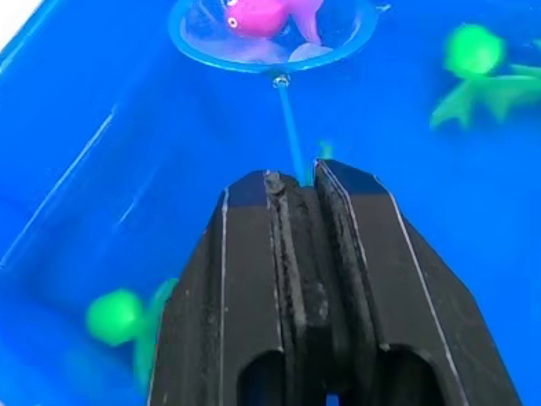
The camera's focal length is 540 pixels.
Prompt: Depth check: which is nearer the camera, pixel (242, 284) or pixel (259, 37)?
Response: Pixel (242, 284)

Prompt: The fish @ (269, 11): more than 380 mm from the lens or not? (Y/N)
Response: N

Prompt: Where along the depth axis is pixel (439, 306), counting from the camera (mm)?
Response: 62 mm

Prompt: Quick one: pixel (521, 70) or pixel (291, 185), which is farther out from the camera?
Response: Pixel (521, 70)

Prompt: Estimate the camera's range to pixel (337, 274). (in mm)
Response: 68 mm

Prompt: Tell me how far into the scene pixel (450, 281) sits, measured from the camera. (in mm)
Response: 64 mm

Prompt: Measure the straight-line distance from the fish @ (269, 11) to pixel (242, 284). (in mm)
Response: 145 mm

